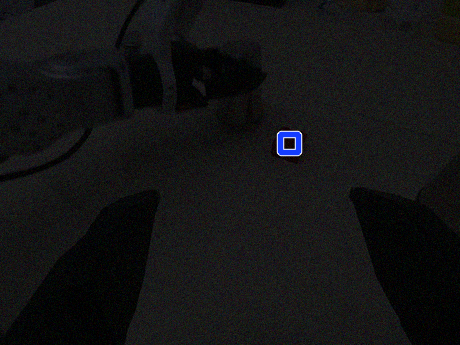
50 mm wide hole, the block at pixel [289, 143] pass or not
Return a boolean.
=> True
